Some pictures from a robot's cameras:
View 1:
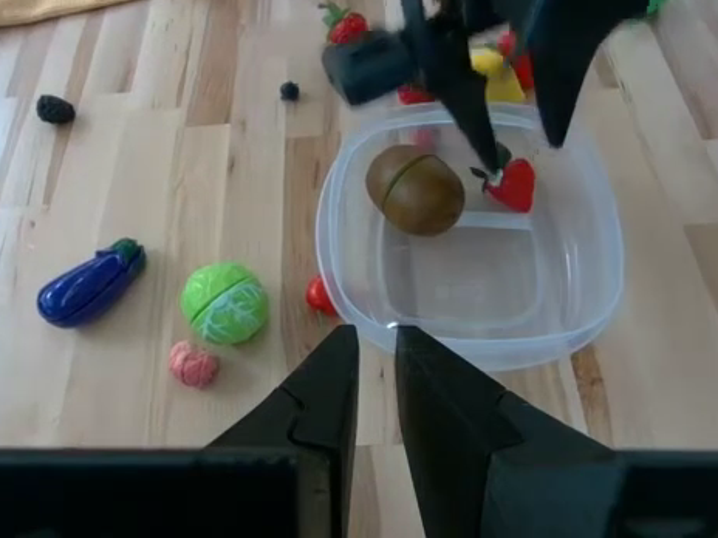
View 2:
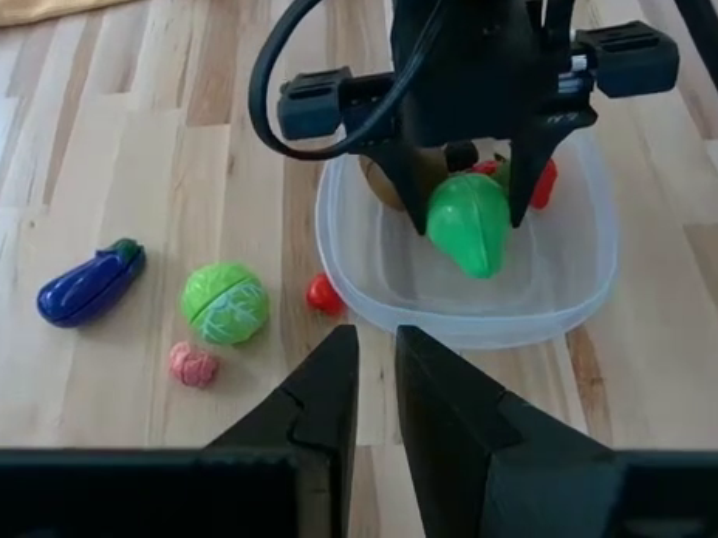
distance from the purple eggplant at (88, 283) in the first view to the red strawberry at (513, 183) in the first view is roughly 0.280 m
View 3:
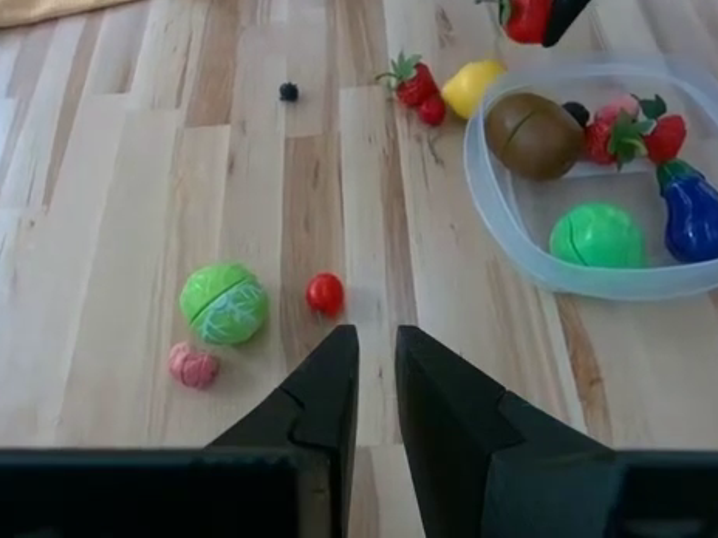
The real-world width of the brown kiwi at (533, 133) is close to 0.070 m.
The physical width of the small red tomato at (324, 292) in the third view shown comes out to 0.024 m.
